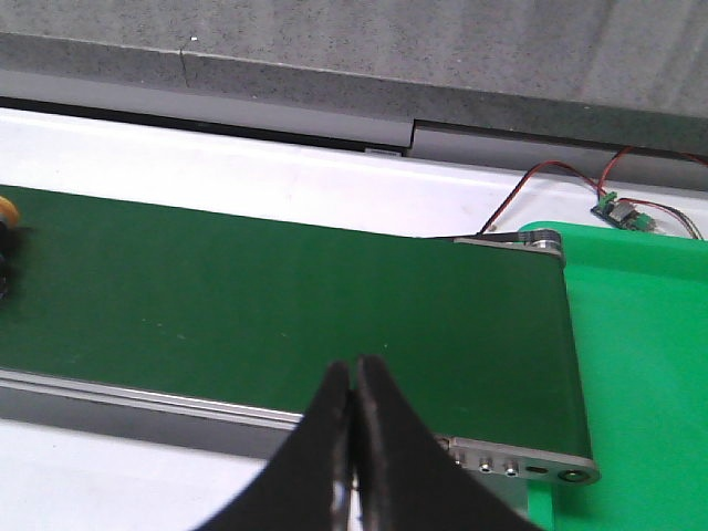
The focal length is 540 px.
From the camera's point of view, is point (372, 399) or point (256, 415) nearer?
point (372, 399)

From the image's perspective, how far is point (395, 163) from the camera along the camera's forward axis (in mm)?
569

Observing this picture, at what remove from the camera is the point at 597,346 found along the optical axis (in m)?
0.424

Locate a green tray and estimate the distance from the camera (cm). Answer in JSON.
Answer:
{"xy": [642, 387], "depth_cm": 40.1}

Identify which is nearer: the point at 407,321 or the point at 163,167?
the point at 407,321

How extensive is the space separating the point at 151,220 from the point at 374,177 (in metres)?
0.235

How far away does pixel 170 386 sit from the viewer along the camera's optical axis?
312 mm

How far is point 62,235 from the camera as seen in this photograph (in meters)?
0.383

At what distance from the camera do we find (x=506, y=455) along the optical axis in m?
0.295

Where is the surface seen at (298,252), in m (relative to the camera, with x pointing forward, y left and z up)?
(0.384, 0.037, 0.000)

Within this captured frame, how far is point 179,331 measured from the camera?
0.336 metres

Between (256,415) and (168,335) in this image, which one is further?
(168,335)

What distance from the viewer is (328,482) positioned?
70mm

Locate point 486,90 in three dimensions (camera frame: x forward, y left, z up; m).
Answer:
(0.499, -0.124, 0.148)

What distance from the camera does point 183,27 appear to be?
0.550 m

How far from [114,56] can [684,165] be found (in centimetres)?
56.9
